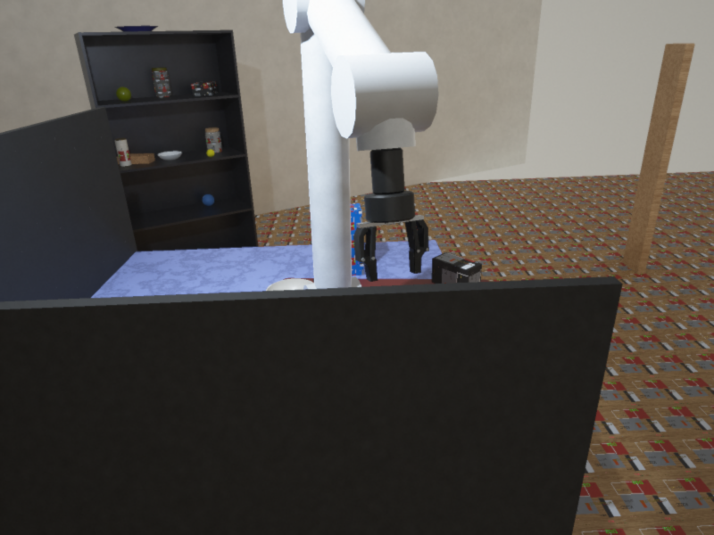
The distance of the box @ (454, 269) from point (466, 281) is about 0.04 metres.
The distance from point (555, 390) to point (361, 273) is 0.90 metres.
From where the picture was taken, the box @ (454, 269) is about 1.35 metres away.
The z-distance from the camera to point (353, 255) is 1.46 metres.
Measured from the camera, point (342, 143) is 0.92 metres away.
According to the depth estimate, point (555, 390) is 0.64 metres from the camera.
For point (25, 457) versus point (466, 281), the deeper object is point (466, 281).
